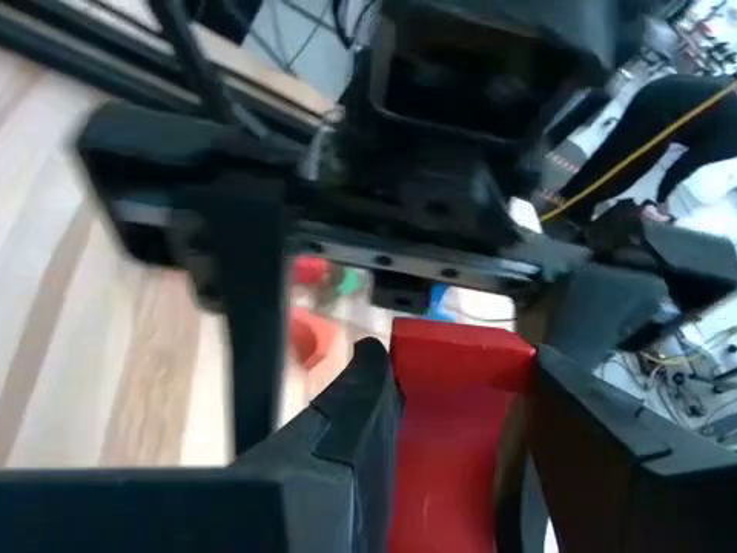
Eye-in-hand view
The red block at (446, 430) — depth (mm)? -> 98
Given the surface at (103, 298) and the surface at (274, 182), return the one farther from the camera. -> surface at (103, 298)
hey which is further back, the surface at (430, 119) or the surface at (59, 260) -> surface at (59, 260)
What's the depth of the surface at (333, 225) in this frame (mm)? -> 145
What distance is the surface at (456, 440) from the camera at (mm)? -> 98
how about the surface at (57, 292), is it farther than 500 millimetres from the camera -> No
